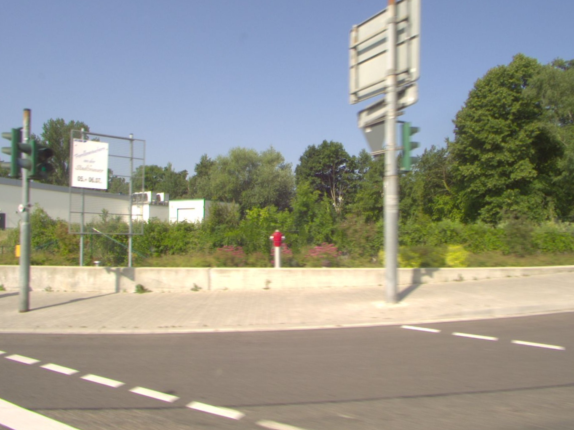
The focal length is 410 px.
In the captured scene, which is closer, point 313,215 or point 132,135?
point 132,135

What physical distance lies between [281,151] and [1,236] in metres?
41.8

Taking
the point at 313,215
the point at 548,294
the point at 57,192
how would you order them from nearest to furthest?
the point at 548,294 < the point at 313,215 < the point at 57,192

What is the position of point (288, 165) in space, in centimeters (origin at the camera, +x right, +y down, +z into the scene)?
(27, -817, 7155)

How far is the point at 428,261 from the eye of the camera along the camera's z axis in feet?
33.0

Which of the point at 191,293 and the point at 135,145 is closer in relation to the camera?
the point at 191,293

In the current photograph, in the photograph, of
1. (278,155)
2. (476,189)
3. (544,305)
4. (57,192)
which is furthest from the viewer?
(278,155)

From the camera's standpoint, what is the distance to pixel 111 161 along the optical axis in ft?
36.2

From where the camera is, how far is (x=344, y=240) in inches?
955

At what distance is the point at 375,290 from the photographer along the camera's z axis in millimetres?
8471

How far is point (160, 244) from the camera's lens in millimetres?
27565

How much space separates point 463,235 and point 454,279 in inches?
590

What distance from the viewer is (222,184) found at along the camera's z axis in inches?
2629

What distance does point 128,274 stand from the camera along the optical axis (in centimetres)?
902

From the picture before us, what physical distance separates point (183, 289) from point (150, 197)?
61.9 meters

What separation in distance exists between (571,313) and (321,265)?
500cm

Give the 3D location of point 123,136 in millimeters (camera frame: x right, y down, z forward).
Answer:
(-4494, -2069, 11300)

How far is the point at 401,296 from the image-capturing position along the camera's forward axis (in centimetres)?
783

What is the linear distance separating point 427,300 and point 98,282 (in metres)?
6.92

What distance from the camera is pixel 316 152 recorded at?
58.6m

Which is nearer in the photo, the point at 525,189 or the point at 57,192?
the point at 525,189

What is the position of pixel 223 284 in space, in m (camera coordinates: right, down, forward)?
(-1.39, 1.46, 8.96)

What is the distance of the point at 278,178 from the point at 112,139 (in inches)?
2026
